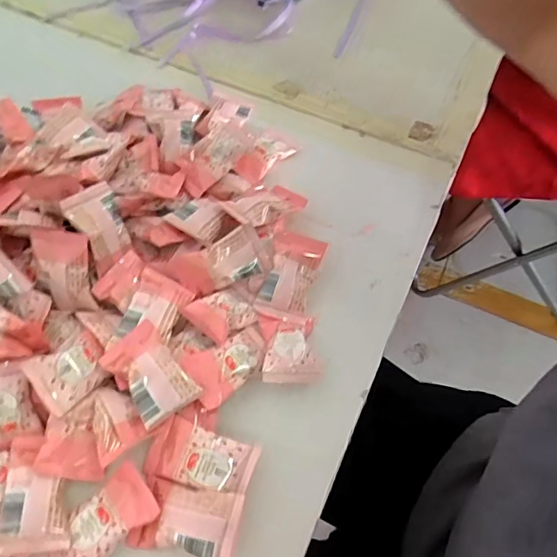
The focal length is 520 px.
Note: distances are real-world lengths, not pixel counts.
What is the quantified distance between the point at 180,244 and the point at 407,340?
869 mm

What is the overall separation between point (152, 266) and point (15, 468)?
161 mm

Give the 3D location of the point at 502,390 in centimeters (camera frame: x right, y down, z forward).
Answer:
(48.0, 23.9, 110.3)

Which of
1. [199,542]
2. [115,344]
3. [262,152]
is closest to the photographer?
[199,542]

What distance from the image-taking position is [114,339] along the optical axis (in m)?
0.354

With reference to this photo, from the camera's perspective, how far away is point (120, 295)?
37.7 cm

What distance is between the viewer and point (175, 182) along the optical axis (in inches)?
17.19

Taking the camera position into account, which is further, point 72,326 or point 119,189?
point 119,189

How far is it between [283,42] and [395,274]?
310mm

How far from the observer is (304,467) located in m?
0.346

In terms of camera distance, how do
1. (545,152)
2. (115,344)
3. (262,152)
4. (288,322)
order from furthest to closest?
1. (545,152)
2. (262,152)
3. (288,322)
4. (115,344)

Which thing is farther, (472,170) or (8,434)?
(472,170)

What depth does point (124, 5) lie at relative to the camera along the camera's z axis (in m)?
0.566

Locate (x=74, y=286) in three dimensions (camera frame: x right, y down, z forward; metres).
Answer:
(-0.141, 0.006, 0.362)

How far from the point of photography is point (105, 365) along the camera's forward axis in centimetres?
34.3

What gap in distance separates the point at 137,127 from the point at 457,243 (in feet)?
2.661

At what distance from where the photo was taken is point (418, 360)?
1152 millimetres

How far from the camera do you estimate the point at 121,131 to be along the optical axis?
1.516ft

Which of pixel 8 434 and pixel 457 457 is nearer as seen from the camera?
pixel 8 434

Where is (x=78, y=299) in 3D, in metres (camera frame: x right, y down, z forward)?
(-0.142, 0.015, 0.371)

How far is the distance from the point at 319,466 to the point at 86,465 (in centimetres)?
15.1

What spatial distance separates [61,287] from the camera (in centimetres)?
36.5

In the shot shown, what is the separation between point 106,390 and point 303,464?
13.9 centimetres
